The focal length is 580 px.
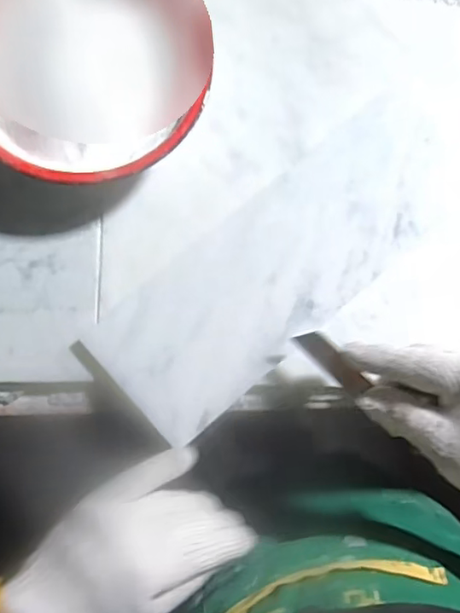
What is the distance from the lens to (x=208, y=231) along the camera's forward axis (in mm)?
421

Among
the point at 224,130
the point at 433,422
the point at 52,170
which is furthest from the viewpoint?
the point at 224,130

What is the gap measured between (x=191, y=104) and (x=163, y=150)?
0.169 ft

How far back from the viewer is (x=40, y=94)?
1.300 ft

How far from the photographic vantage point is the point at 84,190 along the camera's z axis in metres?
0.43

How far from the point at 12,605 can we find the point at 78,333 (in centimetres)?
17.4

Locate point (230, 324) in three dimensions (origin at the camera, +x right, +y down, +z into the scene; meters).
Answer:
(0.002, 0.014, 0.407)

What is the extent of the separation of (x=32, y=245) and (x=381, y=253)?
9.77 inches

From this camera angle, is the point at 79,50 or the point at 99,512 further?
the point at 79,50

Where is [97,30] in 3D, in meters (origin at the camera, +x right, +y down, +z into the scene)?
(-0.085, -0.178, 0.403)

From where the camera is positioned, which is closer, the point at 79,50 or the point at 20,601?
the point at 20,601

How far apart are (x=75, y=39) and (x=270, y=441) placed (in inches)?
29.57

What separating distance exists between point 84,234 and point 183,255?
7.1 centimetres

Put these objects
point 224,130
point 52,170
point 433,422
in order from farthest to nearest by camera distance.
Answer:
point 224,130
point 52,170
point 433,422

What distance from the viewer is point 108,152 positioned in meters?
0.40

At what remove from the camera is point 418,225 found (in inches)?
16.92

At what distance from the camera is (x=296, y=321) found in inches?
16.11

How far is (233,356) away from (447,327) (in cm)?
16.4

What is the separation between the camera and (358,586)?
314mm

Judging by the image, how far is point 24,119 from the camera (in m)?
0.39

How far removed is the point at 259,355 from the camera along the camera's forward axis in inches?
15.94

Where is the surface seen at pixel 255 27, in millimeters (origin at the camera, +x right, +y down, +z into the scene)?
(21, -208, 459)
